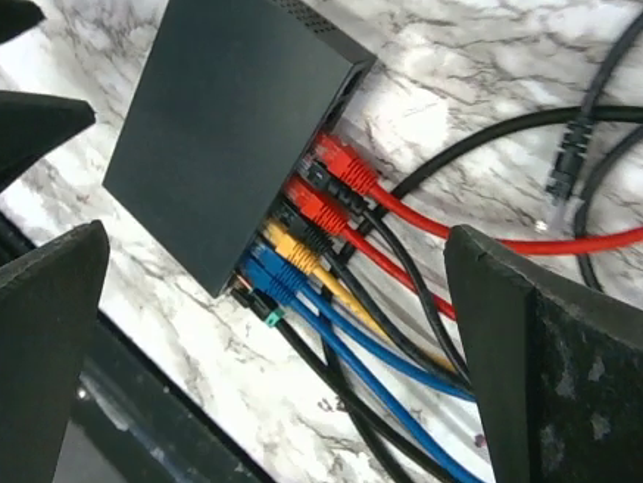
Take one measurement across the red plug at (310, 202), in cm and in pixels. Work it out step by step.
Physical size ≈ 3.5 cm
Edges: (286, 186), (347, 228)
Apparent size = √((347 - 286)² + (228 - 186)²) = 74 px
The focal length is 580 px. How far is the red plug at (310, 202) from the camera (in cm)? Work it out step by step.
Distance = focal length · physical size / apparent size = 580 · 3.5 / 74 = 27.4 cm
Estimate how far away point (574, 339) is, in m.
0.079
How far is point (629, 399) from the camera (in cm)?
6.6
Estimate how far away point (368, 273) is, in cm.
29.1
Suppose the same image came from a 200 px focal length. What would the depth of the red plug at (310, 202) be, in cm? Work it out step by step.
Distance = focal length · physical size / apparent size = 200 · 3.5 / 74 = 9.5 cm
